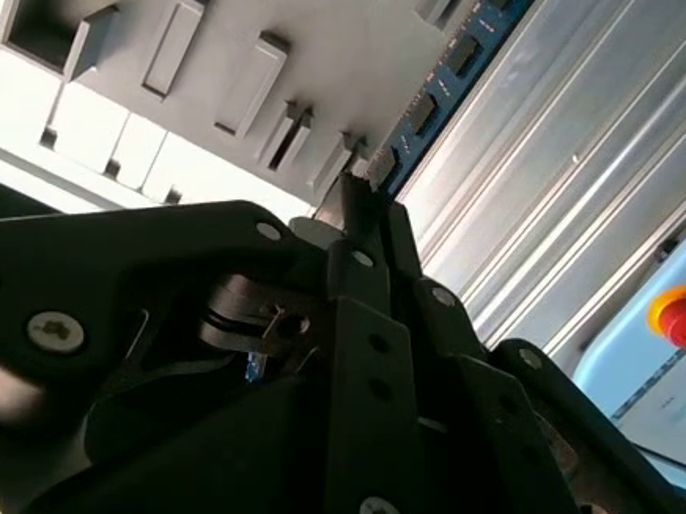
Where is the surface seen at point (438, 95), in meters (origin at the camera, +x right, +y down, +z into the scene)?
(0.024, -0.041, 0.159)

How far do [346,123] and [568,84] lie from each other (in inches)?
4.93

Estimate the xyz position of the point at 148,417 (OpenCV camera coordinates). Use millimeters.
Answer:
(-30, 25, 94)

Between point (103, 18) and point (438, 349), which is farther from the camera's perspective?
point (103, 18)

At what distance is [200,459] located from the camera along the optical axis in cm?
7.0

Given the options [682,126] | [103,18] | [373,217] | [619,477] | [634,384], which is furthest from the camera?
[634,384]

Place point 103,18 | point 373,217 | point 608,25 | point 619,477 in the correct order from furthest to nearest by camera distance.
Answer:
1. point 608,25
2. point 103,18
3. point 373,217
4. point 619,477

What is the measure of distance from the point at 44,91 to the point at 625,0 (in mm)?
320

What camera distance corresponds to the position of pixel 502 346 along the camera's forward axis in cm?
12.9

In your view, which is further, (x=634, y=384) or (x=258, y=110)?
(x=634, y=384)

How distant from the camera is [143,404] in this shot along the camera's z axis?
97mm

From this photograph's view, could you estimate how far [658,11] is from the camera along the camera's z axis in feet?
1.097

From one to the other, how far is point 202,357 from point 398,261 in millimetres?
50

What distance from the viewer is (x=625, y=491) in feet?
0.335

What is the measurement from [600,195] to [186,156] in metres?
0.252

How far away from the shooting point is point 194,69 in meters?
0.336

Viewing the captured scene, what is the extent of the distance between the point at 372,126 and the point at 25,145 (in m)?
0.205

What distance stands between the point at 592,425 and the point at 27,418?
3.66 inches

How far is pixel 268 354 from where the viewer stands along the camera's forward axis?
11.5cm

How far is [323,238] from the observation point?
0.449ft

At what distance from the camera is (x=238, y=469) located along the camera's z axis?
0.072 meters

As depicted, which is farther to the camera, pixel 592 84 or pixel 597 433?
pixel 592 84

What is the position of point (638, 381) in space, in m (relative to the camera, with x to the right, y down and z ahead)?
(0.195, 0.082, 0.415)
